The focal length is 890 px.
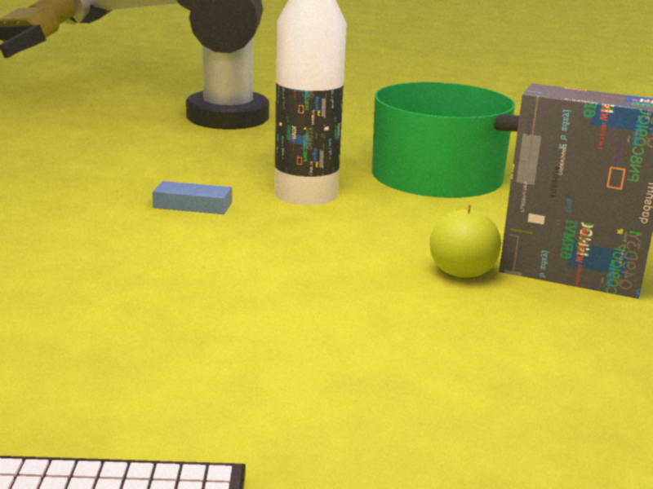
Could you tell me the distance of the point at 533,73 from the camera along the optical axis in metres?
1.97

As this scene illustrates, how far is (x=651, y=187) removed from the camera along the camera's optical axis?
91.0 centimetres

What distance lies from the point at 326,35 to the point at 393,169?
232mm

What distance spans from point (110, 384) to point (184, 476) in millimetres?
166

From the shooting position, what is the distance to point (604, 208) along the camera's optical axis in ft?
3.07

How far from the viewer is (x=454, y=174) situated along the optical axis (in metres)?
1.21

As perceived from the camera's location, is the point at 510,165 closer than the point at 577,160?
No

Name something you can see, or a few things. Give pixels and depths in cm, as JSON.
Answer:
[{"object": "pot", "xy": [441, 142], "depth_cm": 118.8}, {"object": "block", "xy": [192, 197], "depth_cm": 113.0}, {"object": "box", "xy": [581, 190], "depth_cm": 93.8}]

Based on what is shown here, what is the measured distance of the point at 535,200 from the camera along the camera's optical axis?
961mm

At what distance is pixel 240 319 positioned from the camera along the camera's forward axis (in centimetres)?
88.3

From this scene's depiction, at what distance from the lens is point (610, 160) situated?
3.006 feet

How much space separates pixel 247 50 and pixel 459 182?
1.545ft

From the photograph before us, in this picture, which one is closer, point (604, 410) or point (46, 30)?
point (604, 410)

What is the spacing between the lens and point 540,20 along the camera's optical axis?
2630 millimetres

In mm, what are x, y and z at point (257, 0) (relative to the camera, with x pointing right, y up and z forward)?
(-114, 402, 1457)

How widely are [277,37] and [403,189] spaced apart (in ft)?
0.91

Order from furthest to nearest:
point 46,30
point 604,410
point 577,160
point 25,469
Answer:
point 46,30, point 577,160, point 604,410, point 25,469

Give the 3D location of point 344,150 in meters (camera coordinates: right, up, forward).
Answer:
(0.029, 0.149, 1.401)
